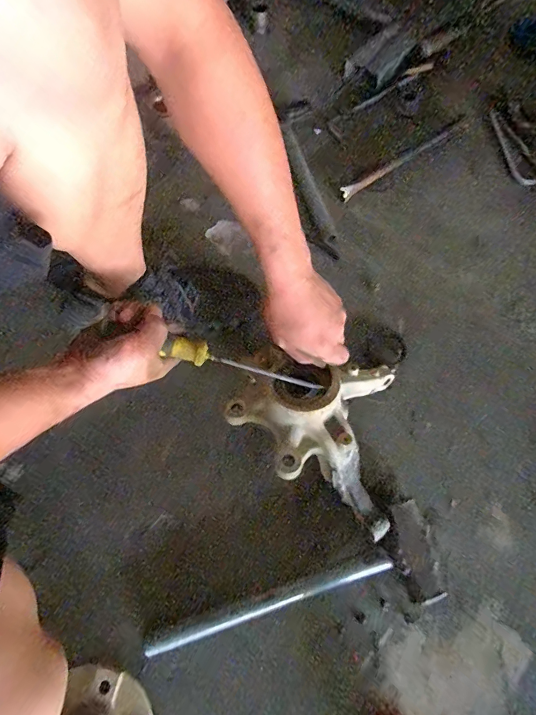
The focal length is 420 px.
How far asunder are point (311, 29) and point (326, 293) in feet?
2.646

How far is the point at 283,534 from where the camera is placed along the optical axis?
52.7 cm

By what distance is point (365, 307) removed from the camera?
2.182 feet

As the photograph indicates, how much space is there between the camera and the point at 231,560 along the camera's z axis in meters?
0.514

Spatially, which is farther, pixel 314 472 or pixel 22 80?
pixel 314 472

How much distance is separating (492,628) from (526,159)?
2.461 ft

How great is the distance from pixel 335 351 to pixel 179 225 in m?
0.380

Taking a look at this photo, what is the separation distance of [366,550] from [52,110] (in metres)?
0.512

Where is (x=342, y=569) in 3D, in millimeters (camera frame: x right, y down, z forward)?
(89, 254, 497)

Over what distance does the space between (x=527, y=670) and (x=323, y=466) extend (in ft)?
1.076

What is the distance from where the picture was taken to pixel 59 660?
0.305 m

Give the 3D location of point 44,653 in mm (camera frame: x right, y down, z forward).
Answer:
(-160, 211, 296)

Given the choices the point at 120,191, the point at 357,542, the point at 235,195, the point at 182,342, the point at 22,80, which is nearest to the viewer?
the point at 22,80

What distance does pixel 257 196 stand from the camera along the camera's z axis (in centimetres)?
38.5

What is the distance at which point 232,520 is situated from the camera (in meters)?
0.540

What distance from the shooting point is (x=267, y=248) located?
16.04 inches

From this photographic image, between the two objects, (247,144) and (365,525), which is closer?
(247,144)

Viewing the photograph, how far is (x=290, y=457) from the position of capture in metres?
0.473

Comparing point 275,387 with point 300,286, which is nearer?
point 300,286

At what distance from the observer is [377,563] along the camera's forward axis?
0.488 m

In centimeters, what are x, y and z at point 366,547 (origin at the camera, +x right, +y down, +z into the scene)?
(11.8, 22.9, 49.9)

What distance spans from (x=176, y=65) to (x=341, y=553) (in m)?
0.529

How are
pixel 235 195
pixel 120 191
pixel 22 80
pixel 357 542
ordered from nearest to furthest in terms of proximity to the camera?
pixel 22 80, pixel 120 191, pixel 235 195, pixel 357 542
